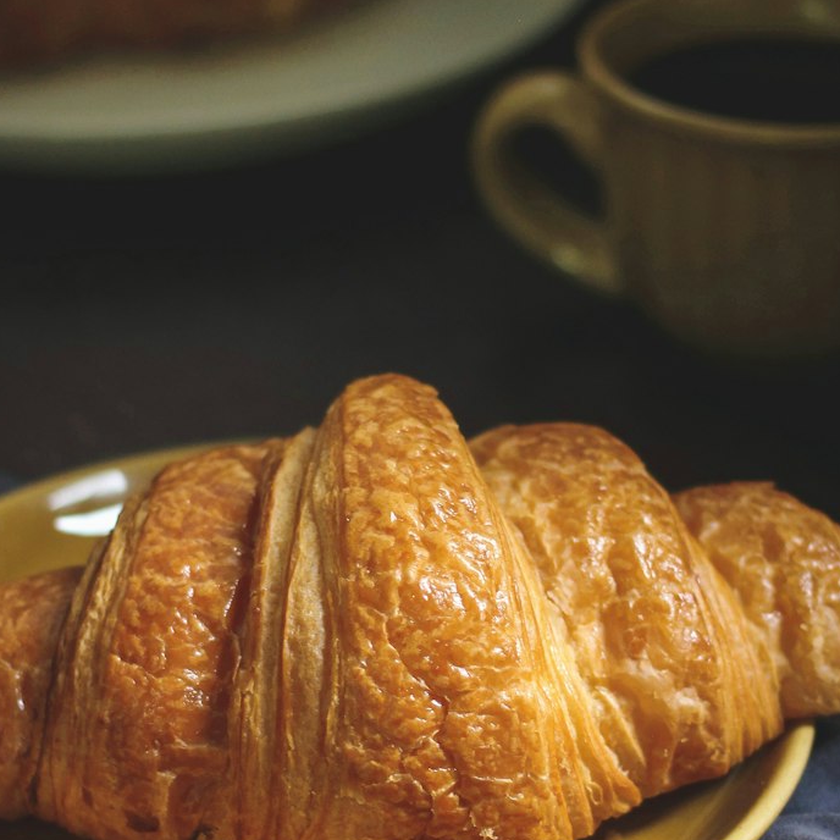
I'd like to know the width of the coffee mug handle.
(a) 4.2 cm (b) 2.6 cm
(b)
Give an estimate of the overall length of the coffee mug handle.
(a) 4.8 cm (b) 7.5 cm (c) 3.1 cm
(a)
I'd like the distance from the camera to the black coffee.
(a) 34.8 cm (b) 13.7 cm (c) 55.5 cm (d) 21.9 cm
(c)
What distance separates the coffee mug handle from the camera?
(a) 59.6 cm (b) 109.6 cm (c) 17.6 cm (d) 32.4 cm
(a)
